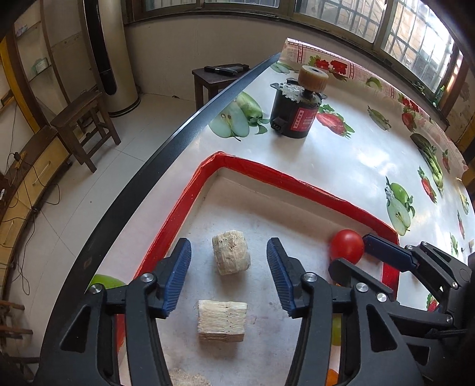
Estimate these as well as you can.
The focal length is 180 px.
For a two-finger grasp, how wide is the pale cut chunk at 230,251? 0.02 m
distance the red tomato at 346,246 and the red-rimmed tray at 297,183 0.07 m
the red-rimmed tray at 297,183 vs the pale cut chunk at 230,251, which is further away the red-rimmed tray
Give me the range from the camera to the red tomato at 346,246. 0.12 m
